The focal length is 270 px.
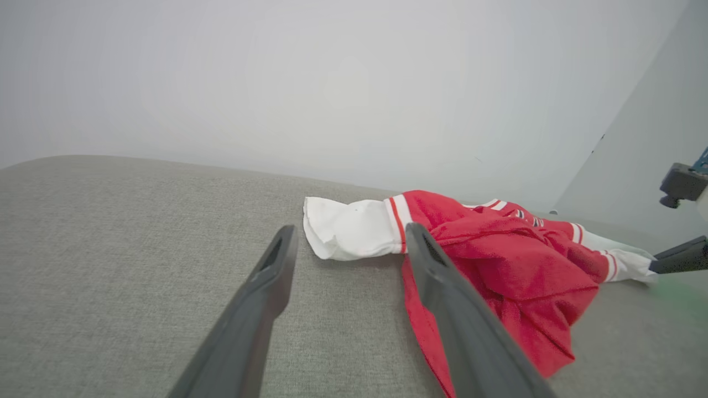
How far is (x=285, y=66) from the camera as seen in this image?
405 mm

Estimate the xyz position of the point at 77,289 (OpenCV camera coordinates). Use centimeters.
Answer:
(-19.6, 6.9, 18.6)

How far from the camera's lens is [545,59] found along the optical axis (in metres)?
0.425

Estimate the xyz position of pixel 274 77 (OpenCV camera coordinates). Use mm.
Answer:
(-117, -175, 412)

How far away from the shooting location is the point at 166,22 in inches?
14.31

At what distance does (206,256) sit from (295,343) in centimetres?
10.9

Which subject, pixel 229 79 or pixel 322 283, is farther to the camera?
pixel 229 79

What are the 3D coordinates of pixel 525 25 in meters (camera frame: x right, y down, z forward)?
(0.262, -0.252, 0.398)

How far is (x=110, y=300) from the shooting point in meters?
0.184

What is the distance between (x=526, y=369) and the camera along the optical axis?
5.3 cm

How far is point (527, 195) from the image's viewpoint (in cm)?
56.3

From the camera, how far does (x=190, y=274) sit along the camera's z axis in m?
0.213

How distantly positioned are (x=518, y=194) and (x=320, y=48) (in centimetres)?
47.4

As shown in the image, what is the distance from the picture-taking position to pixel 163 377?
152 millimetres

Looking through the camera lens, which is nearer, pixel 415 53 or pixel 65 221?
pixel 65 221

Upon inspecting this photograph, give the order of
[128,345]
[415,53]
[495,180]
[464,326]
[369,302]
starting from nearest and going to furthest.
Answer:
[464,326], [128,345], [369,302], [415,53], [495,180]

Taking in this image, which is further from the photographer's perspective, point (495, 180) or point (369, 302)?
point (495, 180)

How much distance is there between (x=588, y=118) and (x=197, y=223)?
64.5 centimetres

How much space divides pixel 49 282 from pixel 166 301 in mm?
90

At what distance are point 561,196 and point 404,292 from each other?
0.539m

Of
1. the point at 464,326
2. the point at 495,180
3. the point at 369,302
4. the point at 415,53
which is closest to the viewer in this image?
the point at 464,326

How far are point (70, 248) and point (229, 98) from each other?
28.7cm

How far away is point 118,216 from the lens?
0.255m
